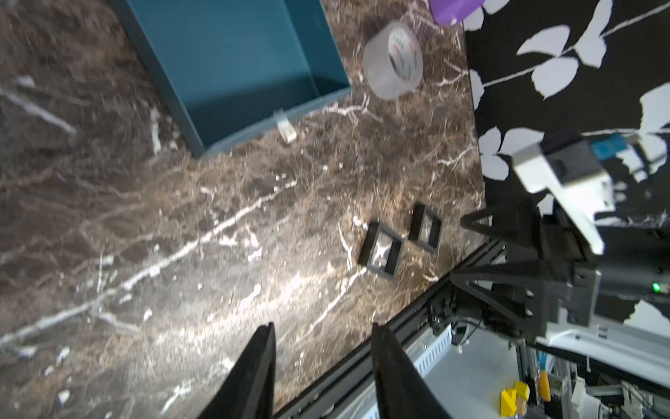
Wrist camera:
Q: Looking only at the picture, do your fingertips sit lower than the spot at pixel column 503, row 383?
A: No.
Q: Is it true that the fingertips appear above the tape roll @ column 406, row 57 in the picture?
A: No.
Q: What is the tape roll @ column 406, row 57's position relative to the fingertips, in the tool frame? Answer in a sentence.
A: For the tool tip to get to the tape roll @ column 406, row 57, move it 13.5 cm right, 11.5 cm up and 41.1 cm forward.
